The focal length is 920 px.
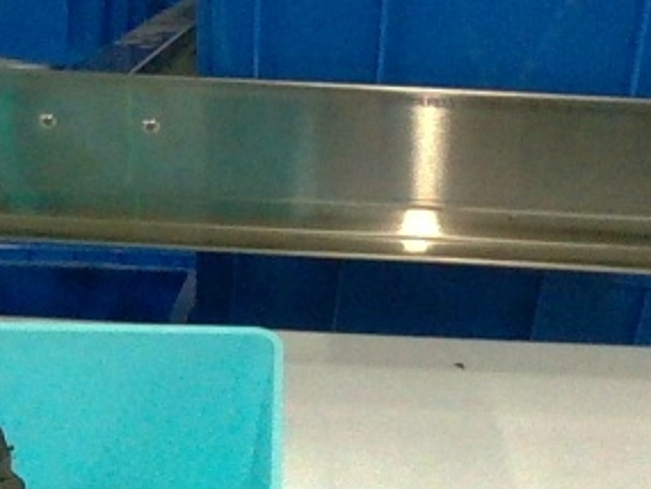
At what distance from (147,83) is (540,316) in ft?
1.792

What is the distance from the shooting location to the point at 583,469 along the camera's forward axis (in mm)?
500

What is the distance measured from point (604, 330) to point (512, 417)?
0.421m

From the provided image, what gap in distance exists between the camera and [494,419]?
0.535 metres

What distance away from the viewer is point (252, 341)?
41.8 cm

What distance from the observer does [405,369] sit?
57.2cm

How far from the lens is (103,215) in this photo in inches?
20.53

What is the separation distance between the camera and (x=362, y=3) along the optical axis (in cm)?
48.8

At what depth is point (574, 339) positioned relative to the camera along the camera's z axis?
3.018 feet

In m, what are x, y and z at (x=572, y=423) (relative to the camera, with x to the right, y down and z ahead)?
(0.143, 0.104, 0.533)

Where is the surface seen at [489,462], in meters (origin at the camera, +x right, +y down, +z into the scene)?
(0.090, 0.119, 0.502)

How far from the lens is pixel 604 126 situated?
0.499m

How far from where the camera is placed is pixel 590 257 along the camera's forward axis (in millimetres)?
528

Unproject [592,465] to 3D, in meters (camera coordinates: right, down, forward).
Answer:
(0.146, 0.121, 0.504)
